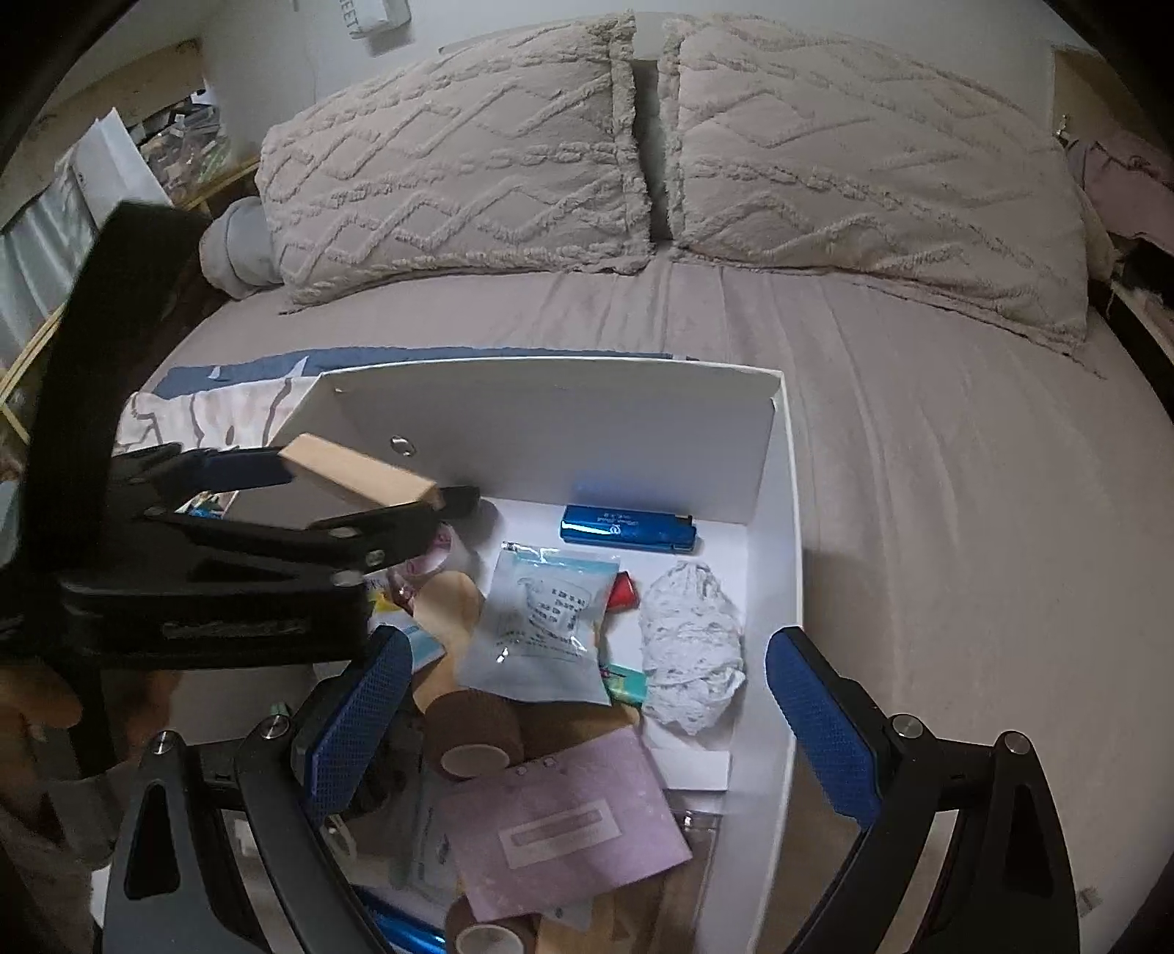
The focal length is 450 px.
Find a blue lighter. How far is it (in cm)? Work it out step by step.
Pixel: (628, 530)
Endpoints: (560, 523), (697, 536)
Apparent size = √((697 − 560)² + (536 − 523)²) = 138 px
True size ≈ 8.2 cm
Depth = focal length × true size / apparent size = 450 × 8.2 / 138 = 26.7 cm
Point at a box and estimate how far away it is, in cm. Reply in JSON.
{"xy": [544, 412], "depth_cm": 22.8}
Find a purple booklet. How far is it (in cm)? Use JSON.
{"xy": [569, 823], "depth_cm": 15.0}
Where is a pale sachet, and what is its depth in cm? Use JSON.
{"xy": [547, 624], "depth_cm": 21.0}
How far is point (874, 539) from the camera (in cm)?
25.6
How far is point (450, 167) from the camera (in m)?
0.461
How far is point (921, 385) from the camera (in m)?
0.334
